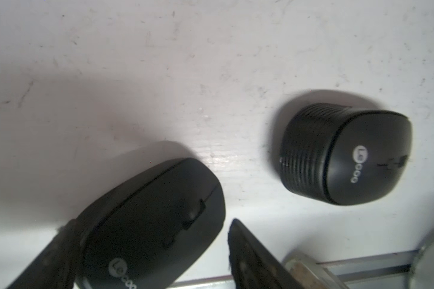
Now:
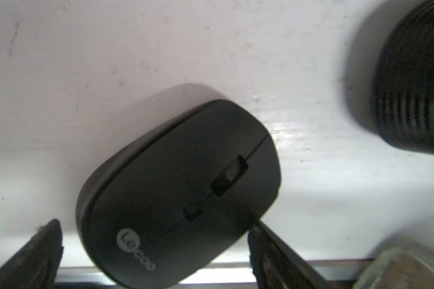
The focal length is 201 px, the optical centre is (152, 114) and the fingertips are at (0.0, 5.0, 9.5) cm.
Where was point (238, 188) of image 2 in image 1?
[199, 223]
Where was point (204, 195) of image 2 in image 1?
[176, 229]
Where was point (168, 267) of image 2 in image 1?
[146, 286]
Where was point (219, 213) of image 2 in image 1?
[186, 242]
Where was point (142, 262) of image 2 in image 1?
[127, 284]
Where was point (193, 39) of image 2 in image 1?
[173, 110]
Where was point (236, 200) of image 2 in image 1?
[196, 231]
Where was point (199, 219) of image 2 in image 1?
[172, 247]
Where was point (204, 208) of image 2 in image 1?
[176, 238]
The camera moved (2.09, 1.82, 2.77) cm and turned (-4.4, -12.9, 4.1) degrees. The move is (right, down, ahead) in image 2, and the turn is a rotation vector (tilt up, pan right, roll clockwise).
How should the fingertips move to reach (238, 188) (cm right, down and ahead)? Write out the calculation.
Same point in image 1: (199, 223)
Lens distortion: small, but non-square pixels can throw off triangulation
Depth by eye: about 8.2 cm
Right of the camera: about 3.5 cm
Down from the camera: about 2.8 cm
Offset = (right, down, depth) - fingertips = (3.5, 2.8, 8.2) - (0.0, 5.0, 9.5) = (3.5, -2.2, -1.3) cm
Between the fingers? no
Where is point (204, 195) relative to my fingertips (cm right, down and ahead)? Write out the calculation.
Same point in image 1: (176, 229)
Lens distortion: small
Without the rotation = (176, 229) rotated by (4.4, 12.9, -4.1) degrees = (230, 212)
Parallax in x = 230 - 204 = 26 px
Pixels from centre = 230 - 152 = 78 px
Depth = (focal length * move right - pixels from centre * move ahead) / parallax = (201 * 2.09 - 78 * 2.77) / 26 = (420.09 - 216.06) / 26 = 204.03 / 26 = 7.8 cm
Right of the camera: about 2.0 cm
Down from the camera: about 3.0 cm
Offset = (right, down, depth) - fingertips = (2.0, 3.0, 7.8) - (0.0, 5.0, 9.5) = (2.0, -2.0, -1.7) cm
Between the fingers? no
